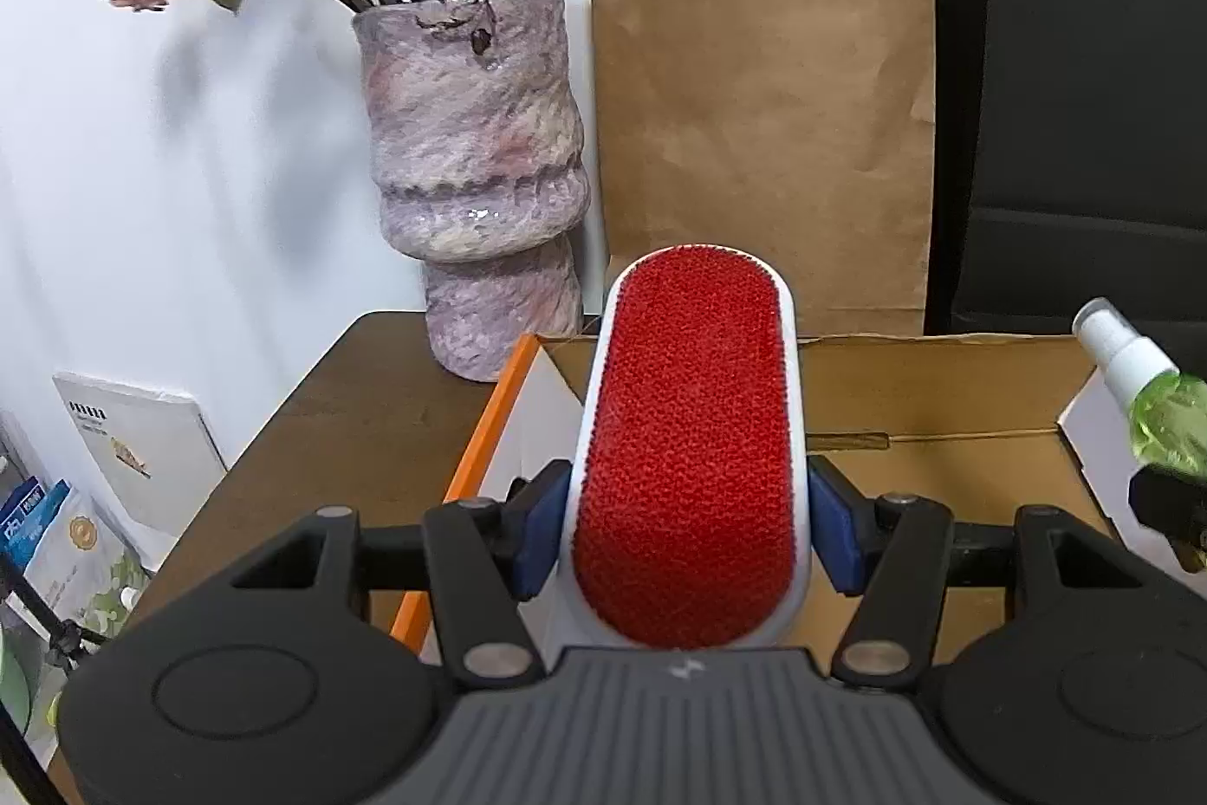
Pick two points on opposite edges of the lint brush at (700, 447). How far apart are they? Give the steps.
True size ≈ 5.0 cm
Edges: (577, 445), (805, 449)
Size in the image = √((805 - 577)² + (449 - 445)²) = 228 px
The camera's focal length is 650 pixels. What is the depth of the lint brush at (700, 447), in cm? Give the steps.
Distance = focal length · true size / size in the image = 650 · 5.0 / 228 = 14.3 cm
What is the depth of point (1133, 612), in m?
0.058
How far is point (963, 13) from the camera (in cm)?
30.1
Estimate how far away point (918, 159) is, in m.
0.346
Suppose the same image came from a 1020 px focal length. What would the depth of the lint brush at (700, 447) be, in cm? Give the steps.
Distance = focal length · true size / size in the image = 1020 · 5.0 / 228 = 22.4 cm
